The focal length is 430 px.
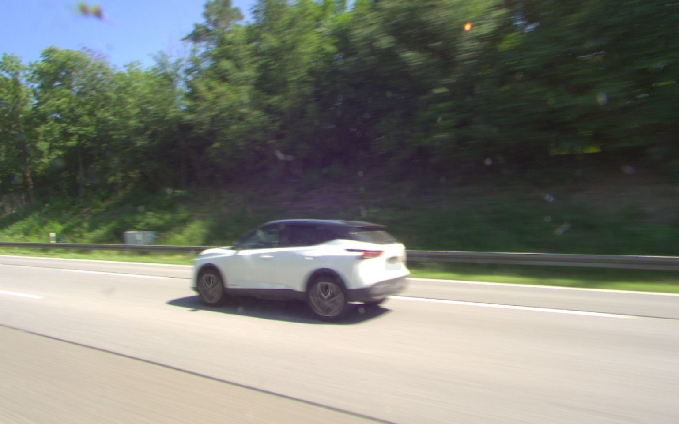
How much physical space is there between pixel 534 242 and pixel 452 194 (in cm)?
528

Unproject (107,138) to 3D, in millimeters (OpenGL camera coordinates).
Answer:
(-20191, 6142, -37339)

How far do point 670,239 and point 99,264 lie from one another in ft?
68.4

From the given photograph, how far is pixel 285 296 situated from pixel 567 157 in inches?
677

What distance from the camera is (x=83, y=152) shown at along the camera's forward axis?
1602 inches

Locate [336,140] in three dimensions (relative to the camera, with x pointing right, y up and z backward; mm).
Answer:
(-190, 4329, -27719)

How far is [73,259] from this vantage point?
20980mm

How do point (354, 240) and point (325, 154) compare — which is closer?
point (354, 240)

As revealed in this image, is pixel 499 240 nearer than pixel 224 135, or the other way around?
pixel 499 240

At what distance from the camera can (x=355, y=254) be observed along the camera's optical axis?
21.9 ft

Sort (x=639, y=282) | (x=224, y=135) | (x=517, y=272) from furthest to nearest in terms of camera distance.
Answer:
(x=224, y=135), (x=517, y=272), (x=639, y=282)

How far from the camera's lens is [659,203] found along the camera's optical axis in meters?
15.7

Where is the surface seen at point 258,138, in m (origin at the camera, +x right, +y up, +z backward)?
(-5.34, 4.62, -28.44)

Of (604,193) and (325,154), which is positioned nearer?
(604,193)

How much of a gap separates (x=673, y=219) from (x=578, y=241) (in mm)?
3164

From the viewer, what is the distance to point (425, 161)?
23.1 m

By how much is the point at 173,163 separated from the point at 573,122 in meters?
26.7

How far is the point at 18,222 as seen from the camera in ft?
130

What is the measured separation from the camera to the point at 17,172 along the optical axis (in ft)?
159

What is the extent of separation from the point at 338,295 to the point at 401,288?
1.06 metres

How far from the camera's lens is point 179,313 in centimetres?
753

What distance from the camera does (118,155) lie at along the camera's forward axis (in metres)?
37.1

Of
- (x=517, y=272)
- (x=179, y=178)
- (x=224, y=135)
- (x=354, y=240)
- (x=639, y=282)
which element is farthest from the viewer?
(x=179, y=178)
